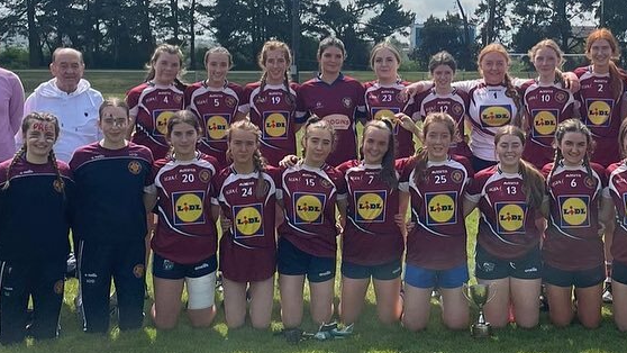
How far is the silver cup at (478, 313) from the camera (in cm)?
501.2
